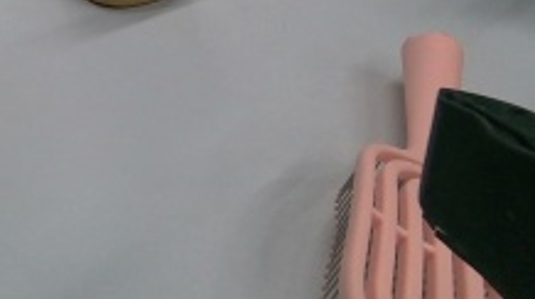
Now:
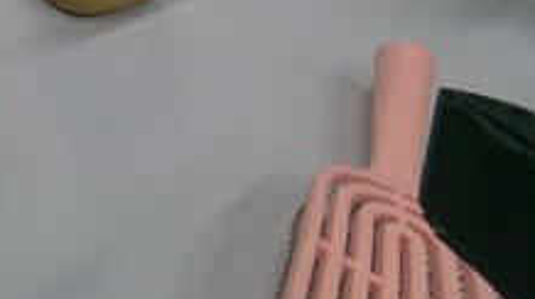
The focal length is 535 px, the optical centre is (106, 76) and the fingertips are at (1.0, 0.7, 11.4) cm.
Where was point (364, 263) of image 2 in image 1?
[416, 232]
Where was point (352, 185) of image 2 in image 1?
[395, 162]
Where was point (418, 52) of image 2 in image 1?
[447, 42]
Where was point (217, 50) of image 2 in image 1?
[246, 41]
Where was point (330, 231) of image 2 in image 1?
[381, 202]
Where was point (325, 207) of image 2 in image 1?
[373, 180]
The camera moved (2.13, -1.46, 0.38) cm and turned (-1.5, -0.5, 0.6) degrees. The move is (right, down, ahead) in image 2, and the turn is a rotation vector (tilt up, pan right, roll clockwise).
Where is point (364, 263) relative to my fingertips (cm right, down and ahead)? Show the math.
Match in image 1: (416, 232)
Lens distortion: small
Corrected for the turn = (416, 232) rotated by (1.5, 0.5, -0.6) degrees = (422, 214)
Shift in x = 422 - 364 = 58 px
Pixels from centre = 422 - 106 = 316 px
Depth = (focal length × move right - pixels from centre × move ahead) / shift = (535 × 2.13 - 316 × 0.38) / 58 = (1139.55 - 120.08) / 58 = 1019.47 / 58 = 17.6 cm
Right of the camera = (x - centre x) × depth / focal length = (364 - 106) × 17.6 / 535 = 8.5 cm
Down from the camera = (y - centre y) × depth / focal length = (263 - 76) × 17.6 / 535 = 6.2 cm
Offset = (right, down, depth) - fingertips = (8.5, 6.2, 17.6) - (1.0, 0.7, 11.4) = (7.5, 5.5, 6.2) cm
Between the fingers? no
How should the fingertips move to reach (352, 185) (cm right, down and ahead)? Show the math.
Match in image 1: (395, 162)
Lens distortion: small
Corrected for the turn = (395, 162) rotated by (1.5, 0.5, -0.6) degrees = (401, 145)
Shift in x = 401 - 352 = 49 px
Pixels from centre = 401 - 106 = 295 px
Depth = (focal length × move right - pixels from centre × move ahead) / shift = (535 × 2.13 - 295 × 0.38) / 49 = (1139.55 - 112.1) / 49 = 1027.45 / 49 = 21.0 cm
Right of the camera = (x - centre x) × depth / focal length = (352 - 106) × 21.0 / 535 = 9.7 cm
Down from the camera = (y - centre y) × depth / focal length = (185 - 76) × 21.0 / 535 = 4.3 cm
Offset = (right, down, depth) - fingertips = (9.7, 4.3, 21.0) - (1.0, 0.7, 11.4) = (8.7, 3.6, 9.6) cm
Between the fingers? no
